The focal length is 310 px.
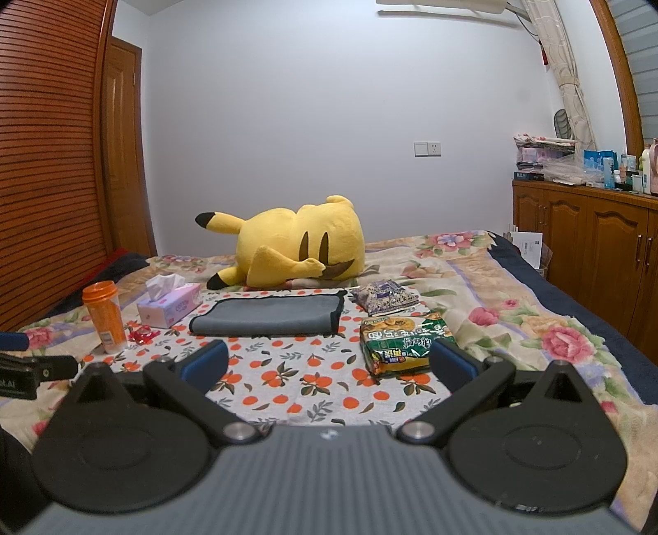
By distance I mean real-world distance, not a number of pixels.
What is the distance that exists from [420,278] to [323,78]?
154.2 centimetres

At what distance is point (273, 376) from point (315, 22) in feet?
7.037

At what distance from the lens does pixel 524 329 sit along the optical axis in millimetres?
507

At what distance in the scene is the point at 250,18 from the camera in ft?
5.102

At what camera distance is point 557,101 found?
1.426 metres

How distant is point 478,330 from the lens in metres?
0.498

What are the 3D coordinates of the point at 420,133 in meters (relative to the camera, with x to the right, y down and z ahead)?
(0.566, -0.862, 1.731)

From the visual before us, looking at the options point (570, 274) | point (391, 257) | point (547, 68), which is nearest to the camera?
point (391, 257)

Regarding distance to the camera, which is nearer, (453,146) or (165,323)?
(165,323)

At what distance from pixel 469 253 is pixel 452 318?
0.513m

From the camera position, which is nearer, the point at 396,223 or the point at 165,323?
the point at 165,323

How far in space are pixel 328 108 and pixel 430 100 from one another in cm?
66.2

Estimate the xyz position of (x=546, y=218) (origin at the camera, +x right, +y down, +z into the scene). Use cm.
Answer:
(121.2, -29.3, 137.6)

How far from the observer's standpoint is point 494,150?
1695 mm

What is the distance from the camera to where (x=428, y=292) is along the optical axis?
2.404 feet

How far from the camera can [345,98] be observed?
5.605 feet

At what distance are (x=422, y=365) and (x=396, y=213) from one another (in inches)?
62.75

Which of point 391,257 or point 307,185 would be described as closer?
point 391,257

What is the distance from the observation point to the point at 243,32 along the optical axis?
1592mm

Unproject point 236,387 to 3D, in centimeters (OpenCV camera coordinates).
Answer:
(-13.6, 17.0, 40.6)

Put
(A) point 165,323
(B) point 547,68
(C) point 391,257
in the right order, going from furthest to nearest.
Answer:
(B) point 547,68, (C) point 391,257, (A) point 165,323

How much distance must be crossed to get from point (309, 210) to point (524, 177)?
1.520 metres

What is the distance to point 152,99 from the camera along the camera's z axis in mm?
1767
